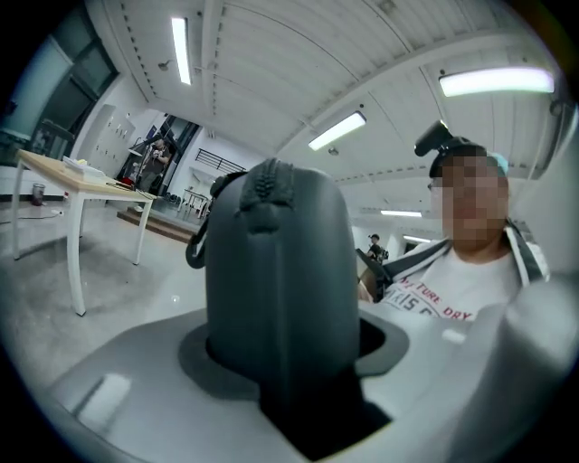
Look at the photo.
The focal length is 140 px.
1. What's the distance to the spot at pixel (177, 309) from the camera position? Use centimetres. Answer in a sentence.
The range from the camera to the spot at pixel (177, 309) is 73.6 centimetres.
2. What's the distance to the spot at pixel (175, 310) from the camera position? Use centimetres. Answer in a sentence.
The range from the camera to the spot at pixel (175, 310) is 71.8 centimetres.
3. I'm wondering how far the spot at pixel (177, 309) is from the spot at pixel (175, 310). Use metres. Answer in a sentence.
Measured in 3D, the distance from the spot at pixel (175, 310) to the spot at pixel (177, 309) is 0.022 metres.
